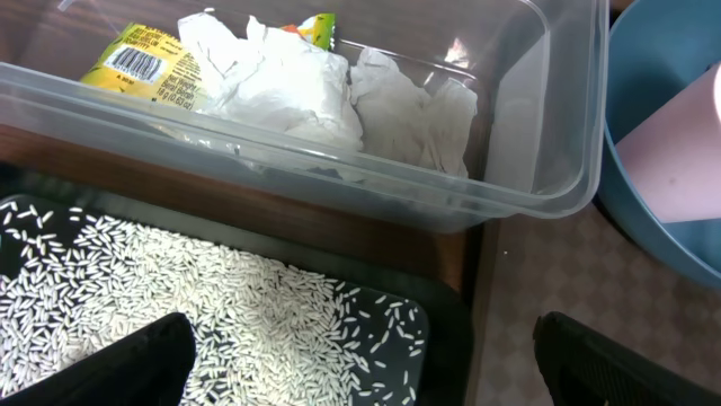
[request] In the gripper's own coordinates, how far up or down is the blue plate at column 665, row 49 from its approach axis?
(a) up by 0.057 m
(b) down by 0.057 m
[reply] a
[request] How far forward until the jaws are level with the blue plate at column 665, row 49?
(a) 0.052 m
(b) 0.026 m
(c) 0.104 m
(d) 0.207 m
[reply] d
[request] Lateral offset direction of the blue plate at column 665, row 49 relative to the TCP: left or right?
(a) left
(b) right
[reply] b
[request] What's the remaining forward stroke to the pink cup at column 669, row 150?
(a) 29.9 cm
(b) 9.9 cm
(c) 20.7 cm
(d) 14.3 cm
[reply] b
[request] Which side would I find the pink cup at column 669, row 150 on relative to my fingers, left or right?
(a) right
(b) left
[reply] a
